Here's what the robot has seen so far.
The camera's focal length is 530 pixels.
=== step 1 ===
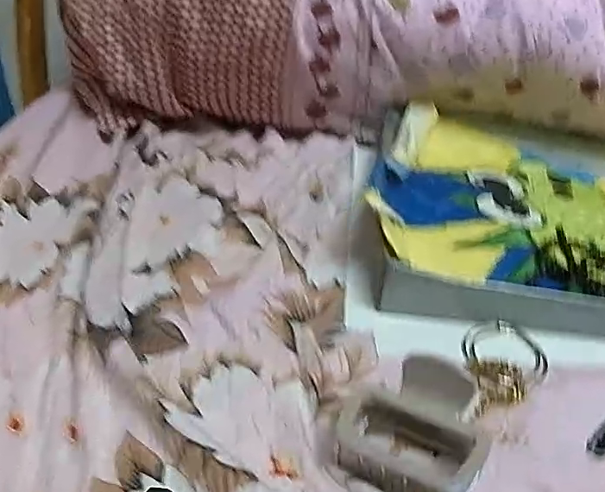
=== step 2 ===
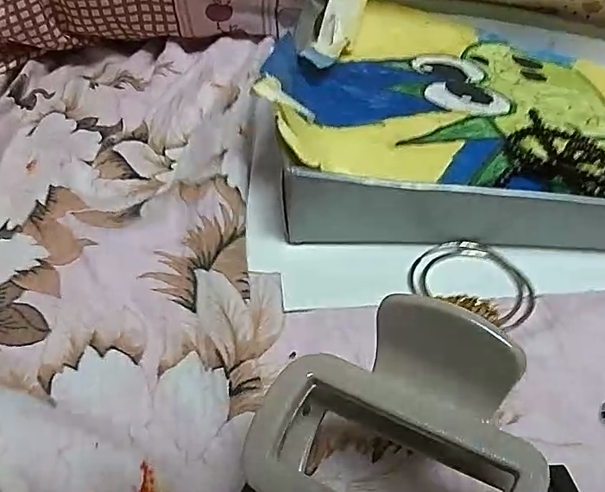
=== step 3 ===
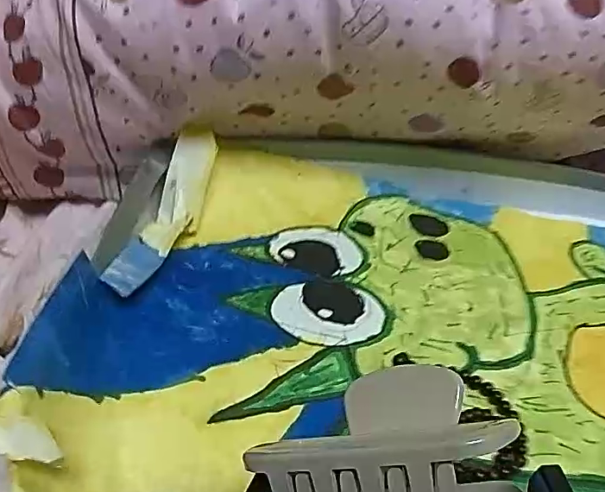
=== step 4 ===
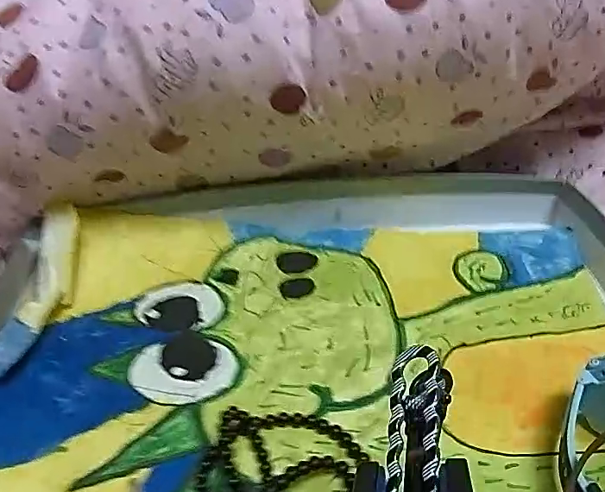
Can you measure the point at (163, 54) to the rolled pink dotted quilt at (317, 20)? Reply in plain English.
7.2 cm or so.
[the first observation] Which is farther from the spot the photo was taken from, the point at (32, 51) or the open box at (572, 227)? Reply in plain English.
Probably the point at (32, 51).
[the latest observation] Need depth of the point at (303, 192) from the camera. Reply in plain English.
31.9 cm or so.
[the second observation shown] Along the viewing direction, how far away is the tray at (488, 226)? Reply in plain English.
20.4 cm from the camera.
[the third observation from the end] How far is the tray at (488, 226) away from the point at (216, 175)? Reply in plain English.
approx 12.7 cm
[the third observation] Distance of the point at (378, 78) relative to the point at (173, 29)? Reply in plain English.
approx 10.5 cm
